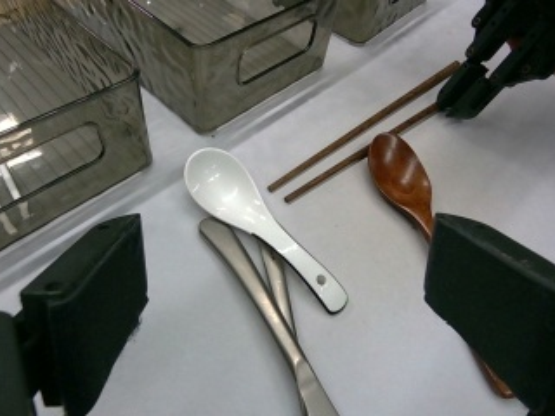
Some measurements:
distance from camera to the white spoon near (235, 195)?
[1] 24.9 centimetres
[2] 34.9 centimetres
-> 1
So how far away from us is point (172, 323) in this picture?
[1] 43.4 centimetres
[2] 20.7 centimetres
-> 2
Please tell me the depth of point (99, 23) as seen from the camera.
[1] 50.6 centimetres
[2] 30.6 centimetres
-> 2
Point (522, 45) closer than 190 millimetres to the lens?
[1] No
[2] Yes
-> 1
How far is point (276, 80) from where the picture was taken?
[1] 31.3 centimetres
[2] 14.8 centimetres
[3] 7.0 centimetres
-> 1
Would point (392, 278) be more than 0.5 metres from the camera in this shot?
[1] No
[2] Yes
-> 1
